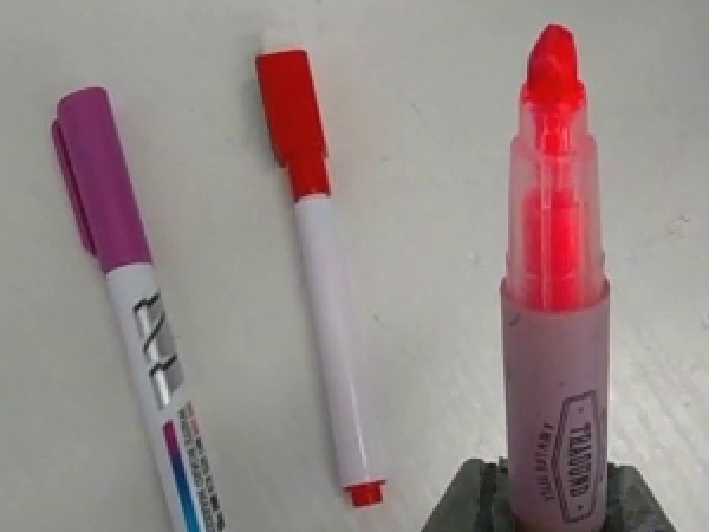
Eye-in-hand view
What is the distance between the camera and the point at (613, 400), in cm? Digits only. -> 23.9
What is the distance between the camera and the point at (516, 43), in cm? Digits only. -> 25.9
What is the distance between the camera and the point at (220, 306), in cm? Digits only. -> 24.7
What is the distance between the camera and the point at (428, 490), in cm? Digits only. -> 23.6
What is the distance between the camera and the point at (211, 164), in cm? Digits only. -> 25.5
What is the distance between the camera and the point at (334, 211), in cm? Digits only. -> 24.8
